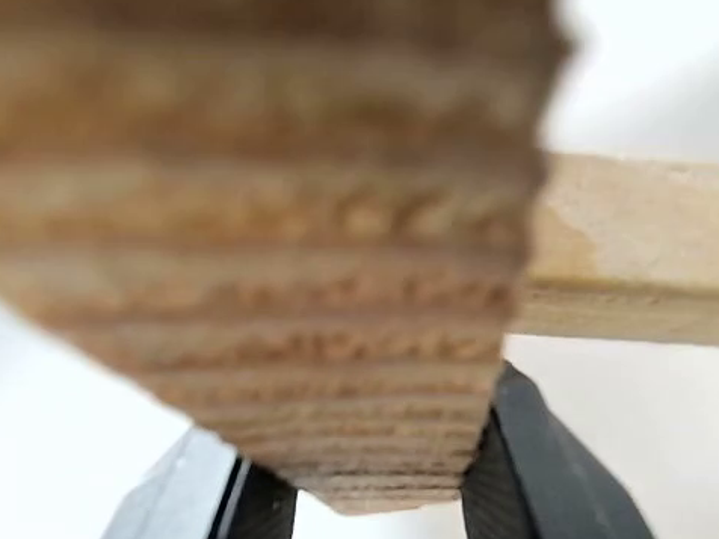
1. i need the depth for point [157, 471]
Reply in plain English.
The depth is 64 millimetres.
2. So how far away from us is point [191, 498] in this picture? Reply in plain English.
Looks like 59 millimetres.
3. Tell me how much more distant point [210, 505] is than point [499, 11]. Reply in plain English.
23 millimetres.
